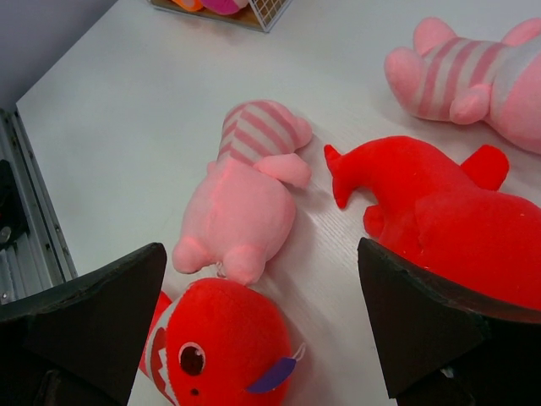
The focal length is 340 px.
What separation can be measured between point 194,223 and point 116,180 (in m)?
0.24

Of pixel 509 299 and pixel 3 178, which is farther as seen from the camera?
pixel 3 178

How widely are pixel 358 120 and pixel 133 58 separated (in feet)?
1.45

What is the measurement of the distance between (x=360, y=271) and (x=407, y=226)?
94 mm

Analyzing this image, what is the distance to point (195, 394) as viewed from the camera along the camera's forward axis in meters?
0.24

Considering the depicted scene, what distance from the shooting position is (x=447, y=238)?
0.20 m

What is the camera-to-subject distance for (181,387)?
9.49 inches

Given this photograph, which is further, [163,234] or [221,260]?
[163,234]

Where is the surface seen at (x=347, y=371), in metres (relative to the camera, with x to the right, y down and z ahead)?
(0.063, 0.141, 0.281)

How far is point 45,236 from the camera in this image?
51.2 centimetres

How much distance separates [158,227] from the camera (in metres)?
0.42

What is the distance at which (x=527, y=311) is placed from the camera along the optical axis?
0.231 feet

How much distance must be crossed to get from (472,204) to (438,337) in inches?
6.33

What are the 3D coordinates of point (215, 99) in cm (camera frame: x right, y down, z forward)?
(-8.0, -14.9, 47.0)

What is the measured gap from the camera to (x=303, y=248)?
0.34 metres

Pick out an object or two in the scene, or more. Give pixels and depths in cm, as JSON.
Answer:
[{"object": "toothed shark", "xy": [224, 338], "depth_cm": 23.5}, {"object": "pink animal", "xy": [245, 203], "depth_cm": 30.0}]

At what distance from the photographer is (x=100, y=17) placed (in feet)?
2.37

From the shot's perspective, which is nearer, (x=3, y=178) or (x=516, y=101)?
(x=516, y=101)
